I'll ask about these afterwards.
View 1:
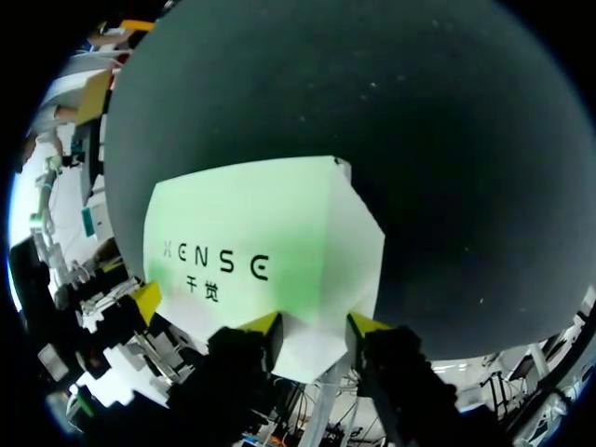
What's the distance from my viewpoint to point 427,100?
About 0.095 m.
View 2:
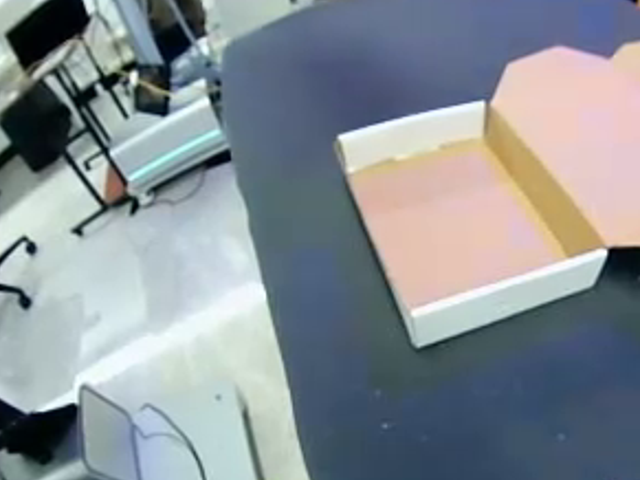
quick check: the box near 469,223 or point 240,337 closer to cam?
The box near 469,223.
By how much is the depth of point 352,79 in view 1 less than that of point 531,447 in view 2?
0.126 m.
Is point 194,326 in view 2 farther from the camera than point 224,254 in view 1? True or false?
True.
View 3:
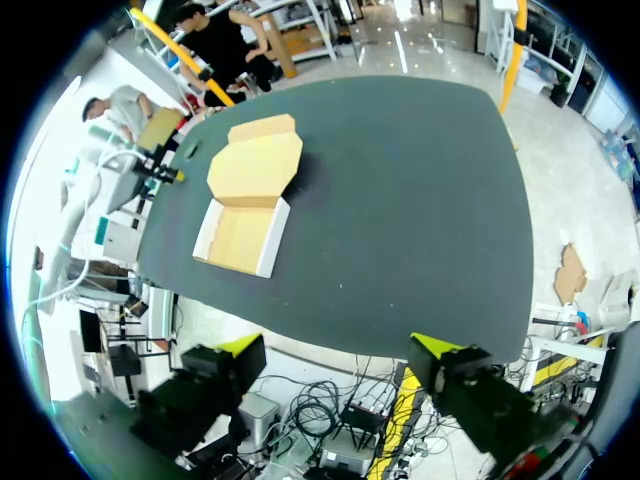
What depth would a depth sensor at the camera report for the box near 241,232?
About 0.412 m.
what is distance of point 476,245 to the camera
About 0.285 m.
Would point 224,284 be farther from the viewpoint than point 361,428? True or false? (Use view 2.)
True.
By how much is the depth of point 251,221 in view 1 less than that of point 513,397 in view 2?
0.144 m.
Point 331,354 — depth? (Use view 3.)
About 0.990 m.
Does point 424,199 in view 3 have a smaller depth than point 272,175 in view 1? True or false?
False.
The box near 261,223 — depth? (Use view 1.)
About 0.111 m.
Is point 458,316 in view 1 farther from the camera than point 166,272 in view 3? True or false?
False.
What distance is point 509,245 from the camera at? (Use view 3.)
About 0.267 m.
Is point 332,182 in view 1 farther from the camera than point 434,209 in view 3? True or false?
False.
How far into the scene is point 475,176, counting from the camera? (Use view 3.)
About 0.307 m.
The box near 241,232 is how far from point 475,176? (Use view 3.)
About 0.483 m.
